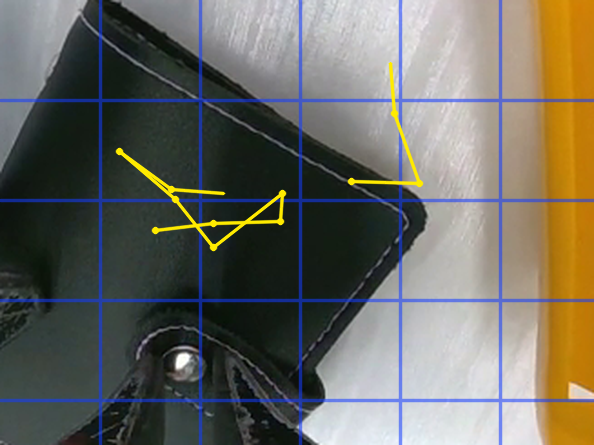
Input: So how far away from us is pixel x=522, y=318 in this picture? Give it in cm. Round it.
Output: About 15 centimeters.
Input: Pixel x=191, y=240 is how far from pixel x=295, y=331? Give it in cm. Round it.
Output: About 3 centimeters.
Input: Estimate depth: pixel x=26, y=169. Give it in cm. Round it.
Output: About 15 centimeters.
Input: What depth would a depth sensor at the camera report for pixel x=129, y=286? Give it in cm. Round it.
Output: About 15 centimeters.
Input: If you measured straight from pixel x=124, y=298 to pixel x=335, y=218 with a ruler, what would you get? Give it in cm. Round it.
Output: About 5 centimeters.
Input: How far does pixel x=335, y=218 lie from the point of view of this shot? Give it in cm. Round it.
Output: About 14 centimeters.
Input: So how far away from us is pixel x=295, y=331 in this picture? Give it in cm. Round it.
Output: About 15 centimeters.
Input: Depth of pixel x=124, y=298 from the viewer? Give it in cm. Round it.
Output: About 15 centimeters.
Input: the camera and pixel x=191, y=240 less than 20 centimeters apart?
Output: Yes.
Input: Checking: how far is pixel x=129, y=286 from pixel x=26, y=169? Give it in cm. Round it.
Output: About 3 centimeters.
